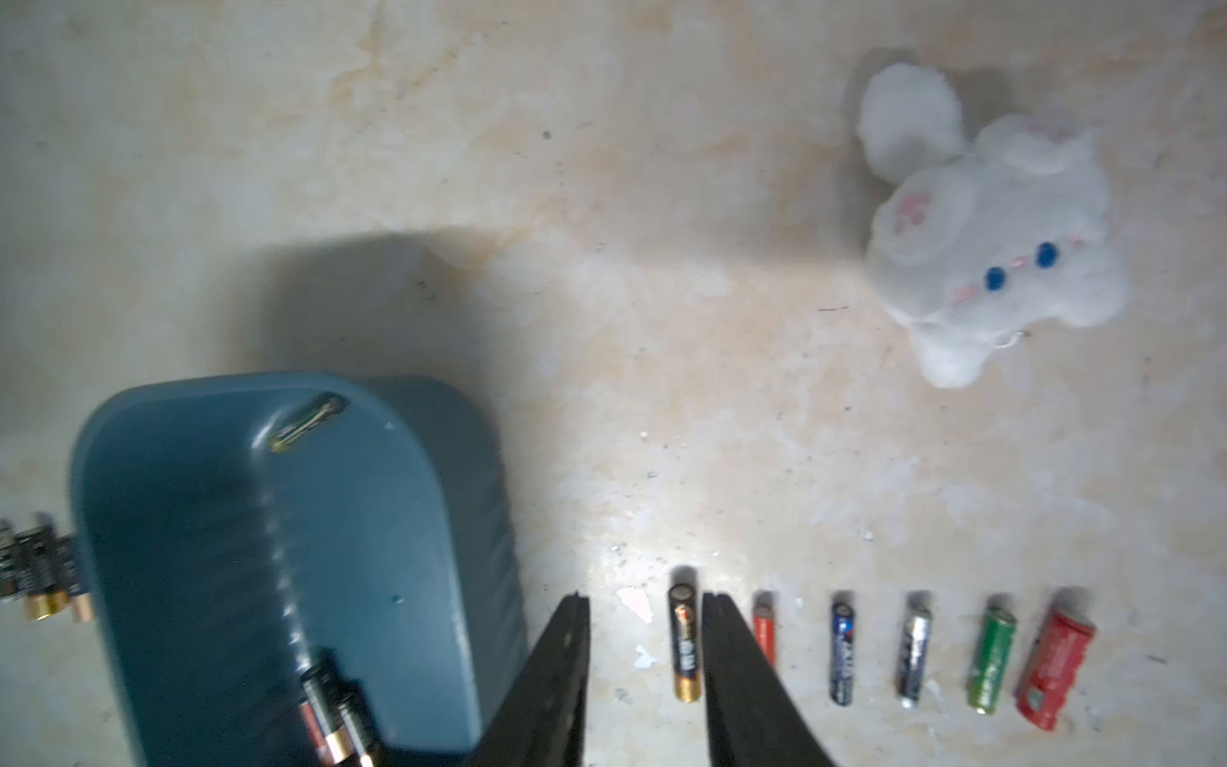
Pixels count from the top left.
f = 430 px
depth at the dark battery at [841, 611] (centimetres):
19.3
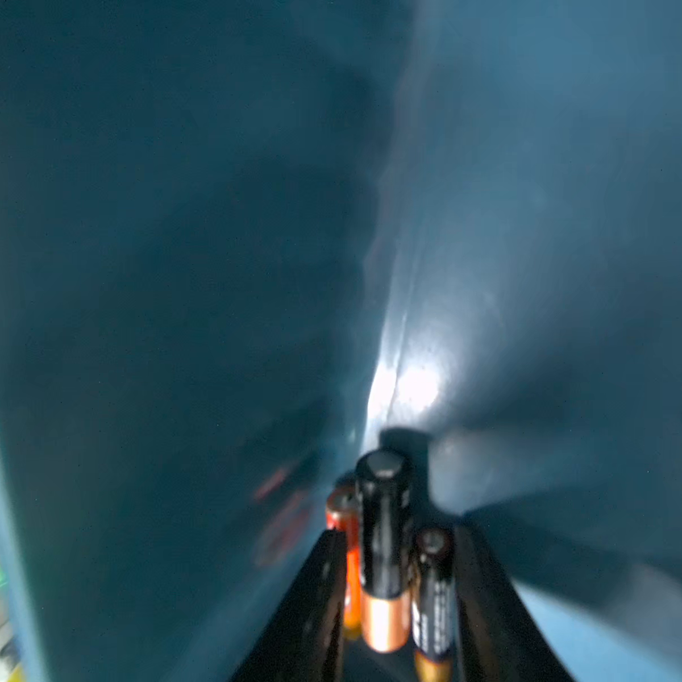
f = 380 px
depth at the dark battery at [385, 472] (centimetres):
9.0
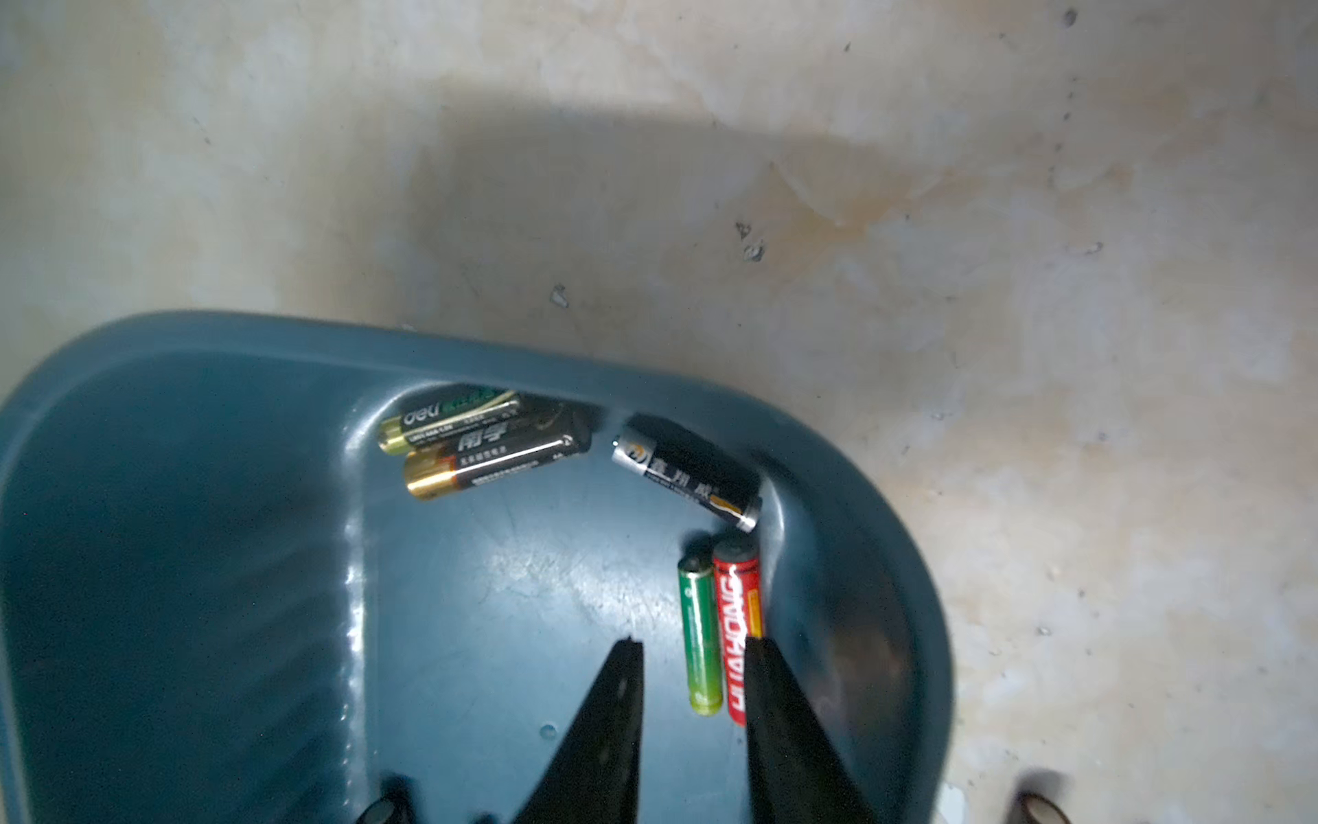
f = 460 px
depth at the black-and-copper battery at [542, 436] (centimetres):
12.1
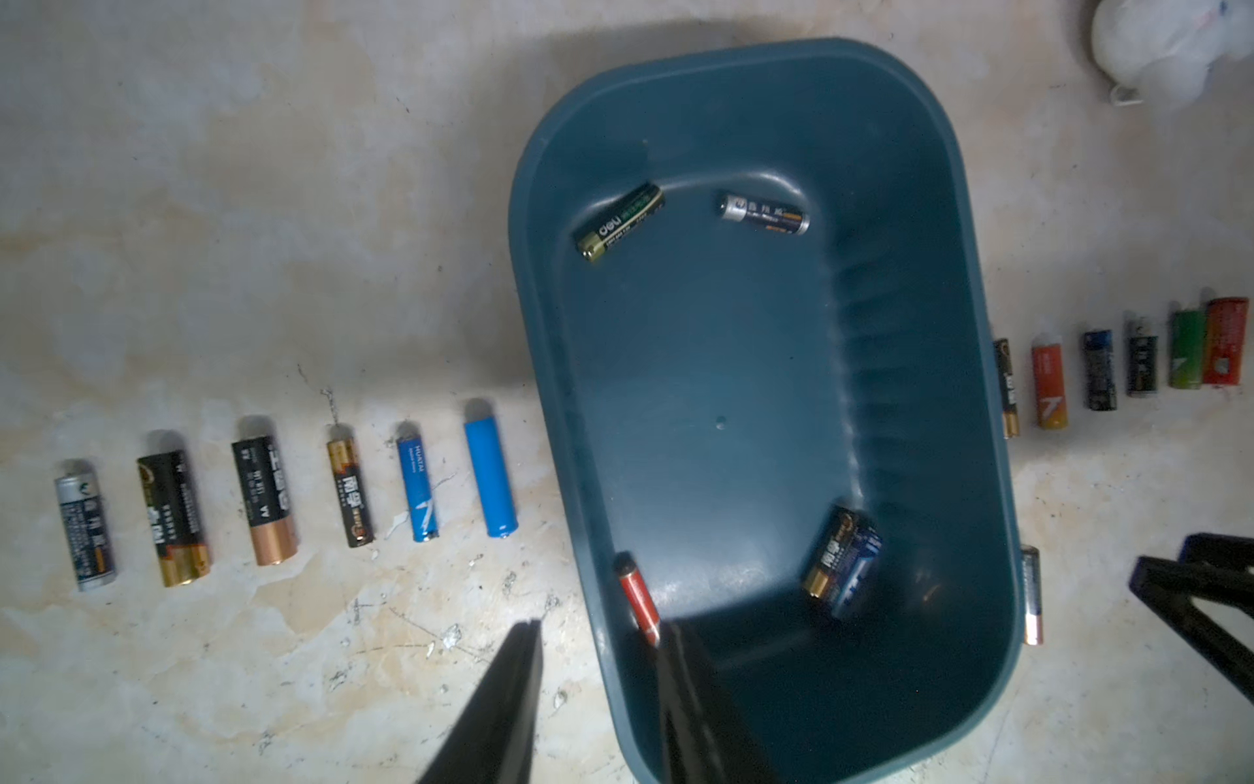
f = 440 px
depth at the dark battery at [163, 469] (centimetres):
16.8
